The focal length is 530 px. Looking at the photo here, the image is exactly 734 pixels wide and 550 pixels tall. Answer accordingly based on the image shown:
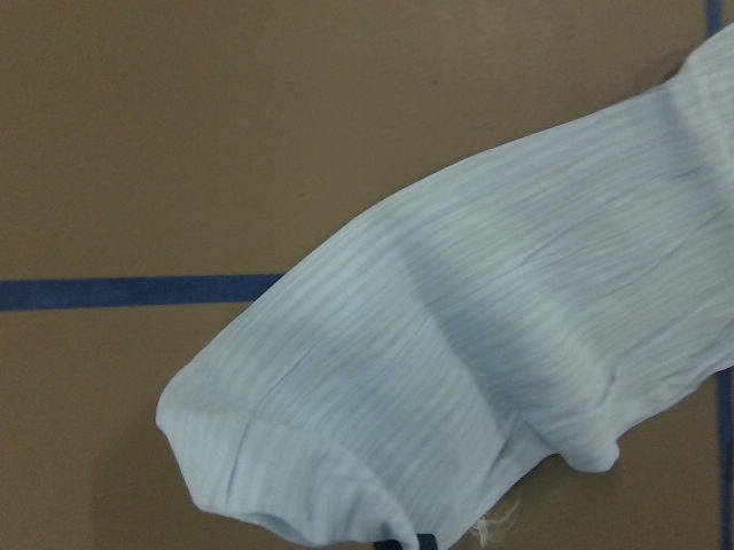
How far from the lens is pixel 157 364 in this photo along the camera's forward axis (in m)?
0.183

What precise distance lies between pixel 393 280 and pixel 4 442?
5.50 inches

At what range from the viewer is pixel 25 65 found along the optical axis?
0.579 ft

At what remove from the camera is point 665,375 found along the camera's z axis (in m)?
0.230

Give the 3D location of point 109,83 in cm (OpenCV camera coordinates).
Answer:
(-8.9, -6.7, 18.3)

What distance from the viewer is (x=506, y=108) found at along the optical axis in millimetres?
220

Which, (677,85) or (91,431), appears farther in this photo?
(677,85)

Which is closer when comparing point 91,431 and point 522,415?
point 91,431

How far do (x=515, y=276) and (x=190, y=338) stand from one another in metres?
0.124

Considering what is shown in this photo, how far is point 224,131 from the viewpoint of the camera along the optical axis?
0.192 metres

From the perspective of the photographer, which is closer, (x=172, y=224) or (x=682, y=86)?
(x=172, y=224)

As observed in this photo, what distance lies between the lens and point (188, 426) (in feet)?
0.541

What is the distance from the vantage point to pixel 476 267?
0.205 metres

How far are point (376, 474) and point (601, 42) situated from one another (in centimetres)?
20.5

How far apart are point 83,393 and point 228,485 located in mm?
60

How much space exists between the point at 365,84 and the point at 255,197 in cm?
6.2

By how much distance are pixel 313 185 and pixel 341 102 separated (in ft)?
0.111

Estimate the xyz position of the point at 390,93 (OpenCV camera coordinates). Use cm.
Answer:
(0.9, -7.2, 20.8)

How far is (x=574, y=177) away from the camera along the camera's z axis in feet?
0.724

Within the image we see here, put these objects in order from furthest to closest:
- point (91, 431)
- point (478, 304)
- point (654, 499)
point (654, 499) → point (478, 304) → point (91, 431)

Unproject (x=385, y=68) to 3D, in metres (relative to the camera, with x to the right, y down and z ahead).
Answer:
(0.007, -0.082, 0.208)

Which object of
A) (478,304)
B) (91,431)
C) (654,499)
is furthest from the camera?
(654,499)

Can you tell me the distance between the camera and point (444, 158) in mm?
213
